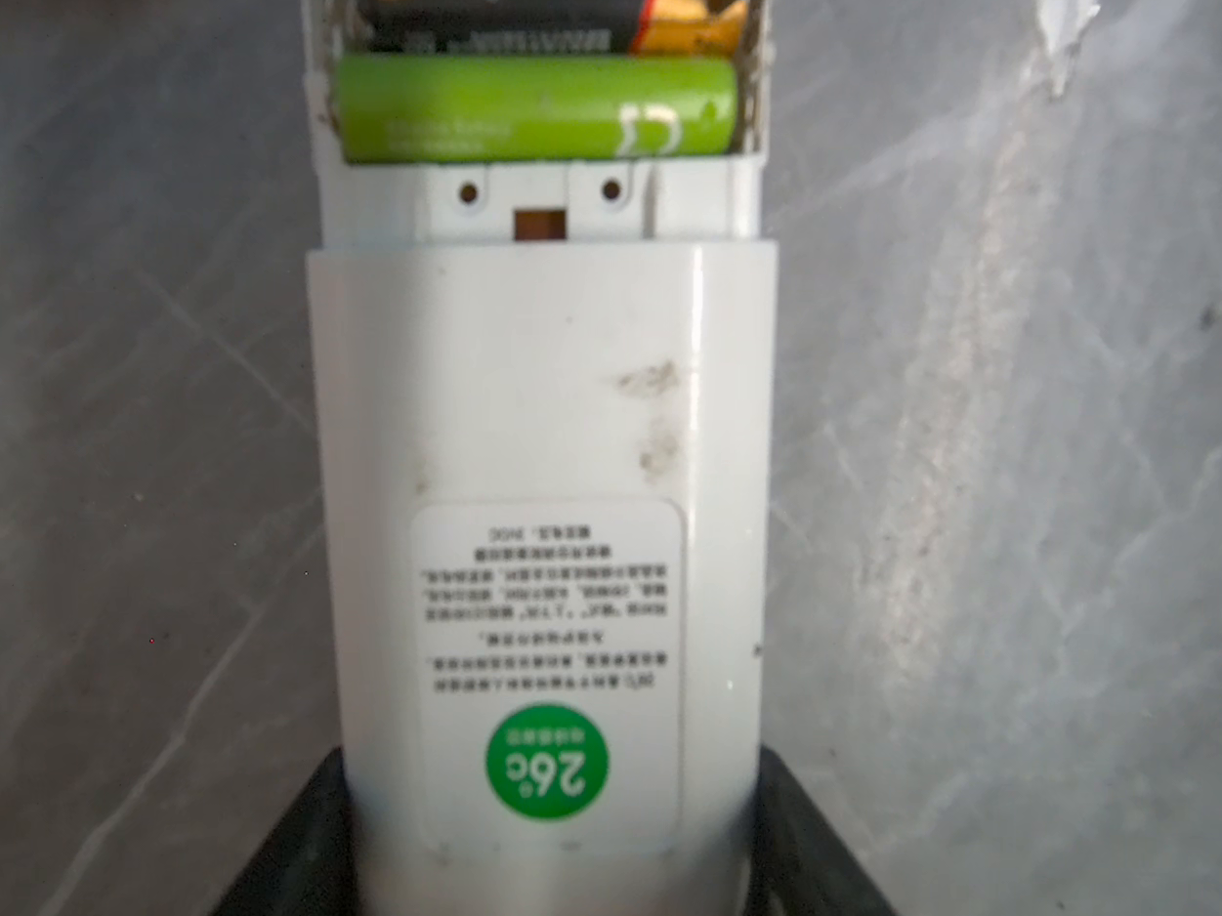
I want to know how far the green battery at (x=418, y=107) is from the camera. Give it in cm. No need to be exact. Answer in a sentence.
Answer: The green battery at (x=418, y=107) appears at a camera distance of 7 centimeters.
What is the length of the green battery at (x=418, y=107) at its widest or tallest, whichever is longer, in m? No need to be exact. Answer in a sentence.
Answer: The longest measurement of the green battery at (x=418, y=107) is around 0.04 meters.
